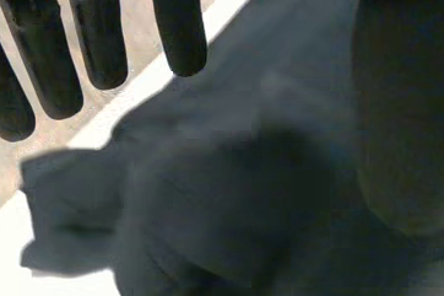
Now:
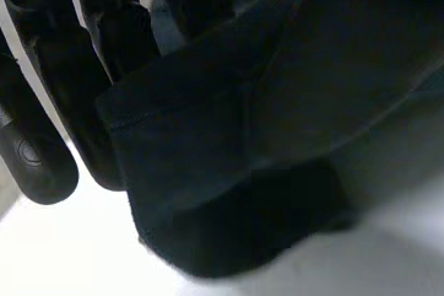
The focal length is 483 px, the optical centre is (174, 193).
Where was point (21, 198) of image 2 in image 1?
out of view
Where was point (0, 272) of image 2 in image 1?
out of view
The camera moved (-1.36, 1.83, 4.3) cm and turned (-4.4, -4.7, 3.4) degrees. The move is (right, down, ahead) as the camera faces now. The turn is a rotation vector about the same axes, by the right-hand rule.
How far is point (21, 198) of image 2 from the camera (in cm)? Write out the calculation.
Match in image 1: out of view, so can't triangulate
Depth ≈ 66.0 cm
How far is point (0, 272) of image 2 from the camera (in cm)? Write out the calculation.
Match in image 1: out of view, so can't triangulate
Depth ≈ 56.2 cm
